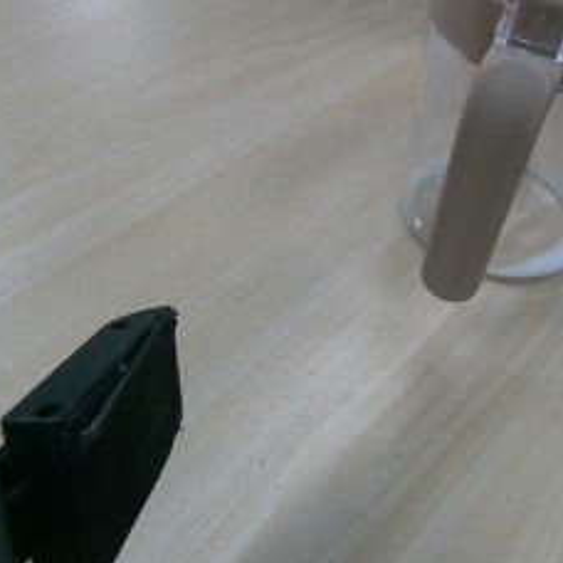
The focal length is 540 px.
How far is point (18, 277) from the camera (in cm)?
18.6
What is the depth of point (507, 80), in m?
0.117
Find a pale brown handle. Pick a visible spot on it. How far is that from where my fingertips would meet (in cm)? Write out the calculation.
Where the fingertips would meet: pixel (384, 332), depth ~ 11.4 cm
Pale brown handle: pixel (517, 80), depth ~ 11.6 cm
Forward = object depth - fingertip depth = 11.6 - 11.4 = 0.2 cm
Right of the fingertips ~ 2.9 cm
Down from the fingertips ~ -5.5 cm
Distance = sqrt(forward**2 + right**2 + down**2) = sqrt(0.2**2 + 2.9**2 + (-5.5)**2) = 6.2 cm
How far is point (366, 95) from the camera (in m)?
0.273
